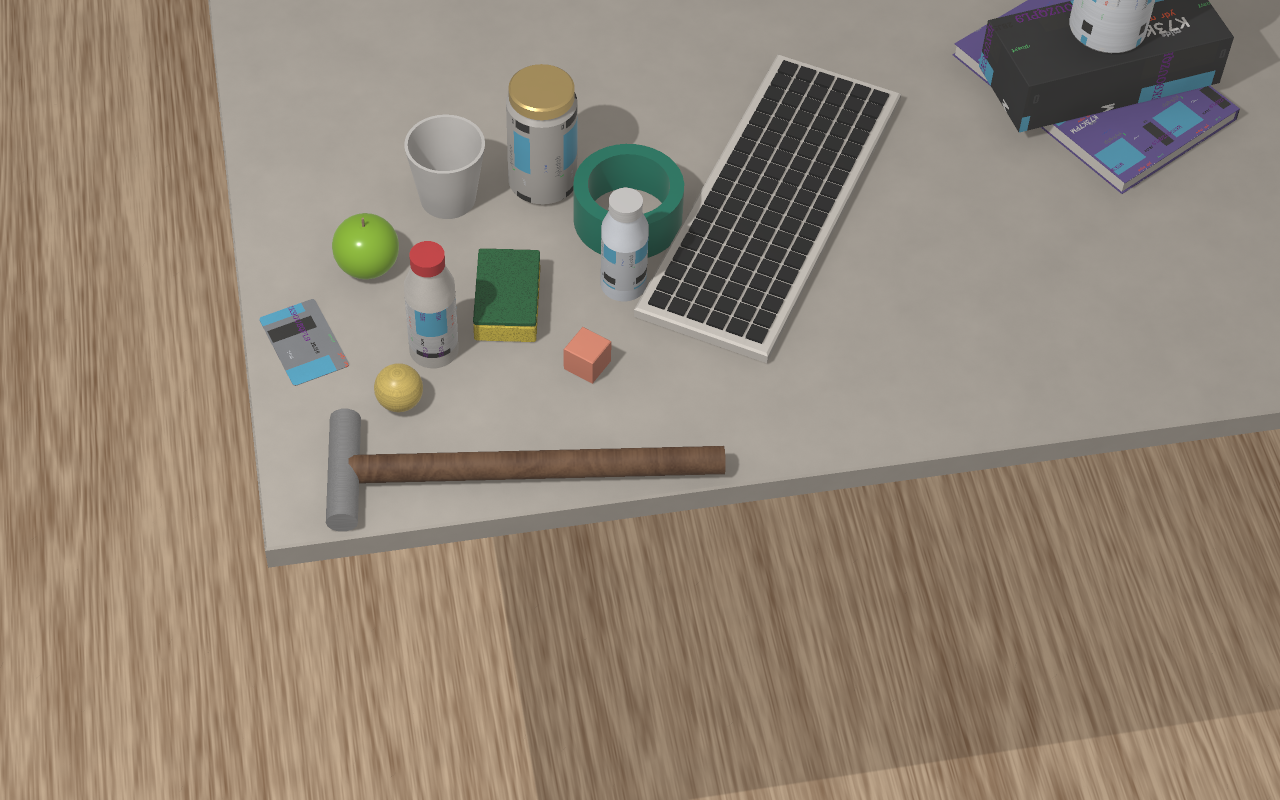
the hammer at 489,466 range from camera: 6.6ft
the spot at 257,145 range from camera: 7.4ft
viewer distance to the bottle at 430,307: 6.6ft
